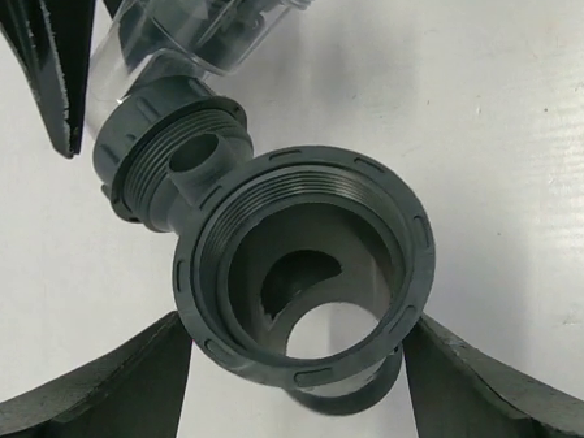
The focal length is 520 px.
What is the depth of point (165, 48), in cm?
19.0
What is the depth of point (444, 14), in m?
0.235
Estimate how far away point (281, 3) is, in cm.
18.3
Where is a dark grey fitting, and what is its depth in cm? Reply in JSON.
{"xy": [292, 230], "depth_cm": 14.3}
